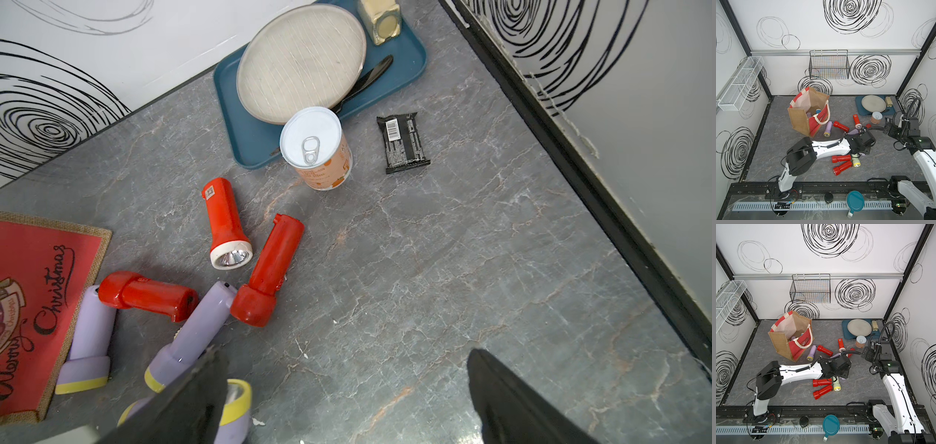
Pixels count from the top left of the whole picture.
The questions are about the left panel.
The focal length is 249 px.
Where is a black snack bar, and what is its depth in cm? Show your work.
Location: (402, 142)
Edge pixels: (399, 114), (408, 169)
Apparent span = √((408 − 399)² + (169 − 114)²) = 56 px
Actual span ≈ 6.9 cm
Depth = focal length × actual span ÷ apparent span = 249 × 6.9 ÷ 56 = 30.7 cm
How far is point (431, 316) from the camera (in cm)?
26.6
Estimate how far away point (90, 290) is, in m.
0.335
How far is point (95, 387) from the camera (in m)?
0.314
